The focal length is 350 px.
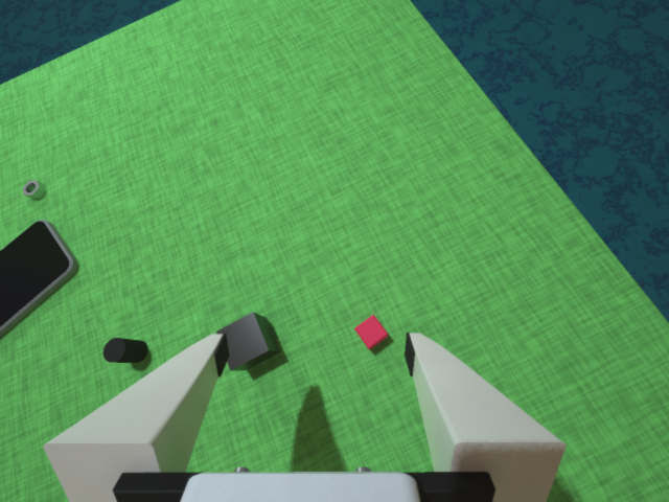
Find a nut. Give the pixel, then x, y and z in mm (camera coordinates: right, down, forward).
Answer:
(35, 189), at (-292, -60, 341)

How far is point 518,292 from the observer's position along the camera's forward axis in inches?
10.14

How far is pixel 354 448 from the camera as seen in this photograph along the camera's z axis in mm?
240

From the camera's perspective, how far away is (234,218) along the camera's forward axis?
1.018ft

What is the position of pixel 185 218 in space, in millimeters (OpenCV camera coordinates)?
(-135, -30, 317)

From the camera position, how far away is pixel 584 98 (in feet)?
3.422

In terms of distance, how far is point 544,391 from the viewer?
23.5 cm

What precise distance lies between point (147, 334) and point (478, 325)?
10.23 inches

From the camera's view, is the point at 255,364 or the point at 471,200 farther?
the point at 471,200

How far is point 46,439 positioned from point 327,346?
23.0cm

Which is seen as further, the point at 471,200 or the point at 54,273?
the point at 54,273

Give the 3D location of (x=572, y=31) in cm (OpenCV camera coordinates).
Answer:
(76.2, -70.2, 112.4)

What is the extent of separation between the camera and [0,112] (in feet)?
1.296

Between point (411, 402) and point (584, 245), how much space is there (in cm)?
17.3

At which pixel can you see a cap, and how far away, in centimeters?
(124,350), 25.8 centimeters

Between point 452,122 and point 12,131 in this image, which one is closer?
point 452,122

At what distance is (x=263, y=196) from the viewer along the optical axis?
0.313 m

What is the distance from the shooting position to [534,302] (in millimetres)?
254

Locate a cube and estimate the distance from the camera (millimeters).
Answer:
(371, 332), 246 millimeters

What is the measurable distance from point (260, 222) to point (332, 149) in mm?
93
